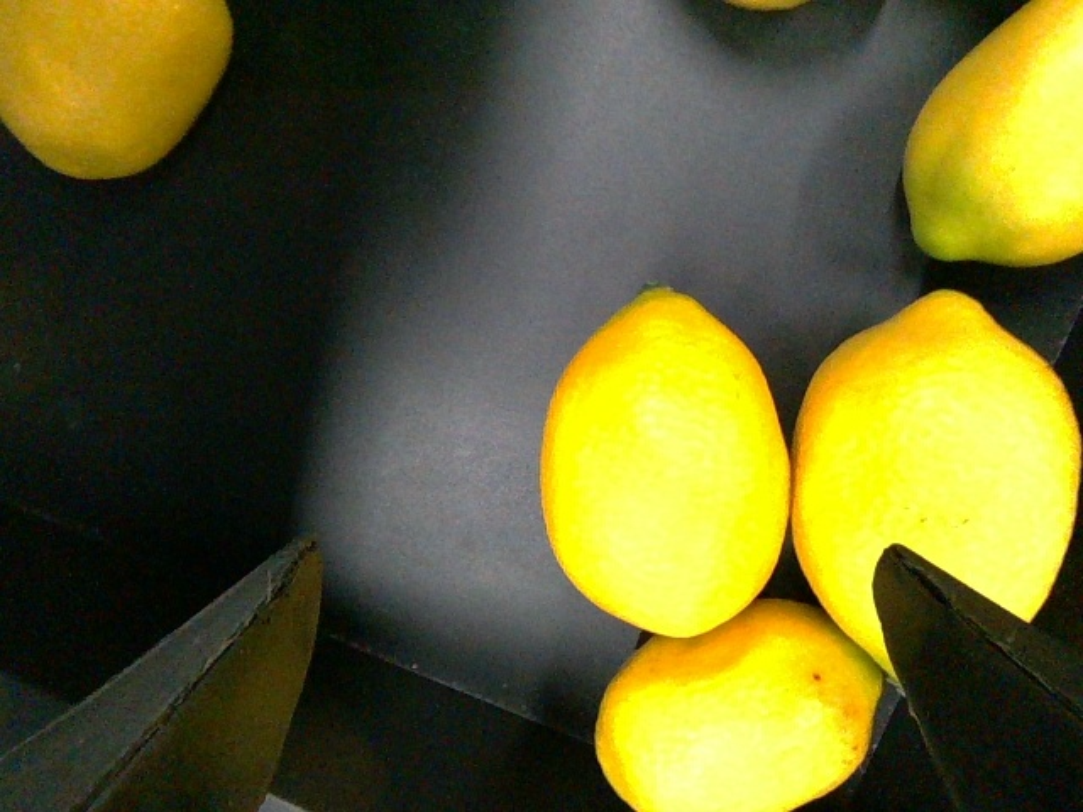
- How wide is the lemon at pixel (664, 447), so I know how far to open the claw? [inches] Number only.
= 2.3
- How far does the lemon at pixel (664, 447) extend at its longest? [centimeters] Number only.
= 8.6
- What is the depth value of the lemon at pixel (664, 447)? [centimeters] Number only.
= 14.8
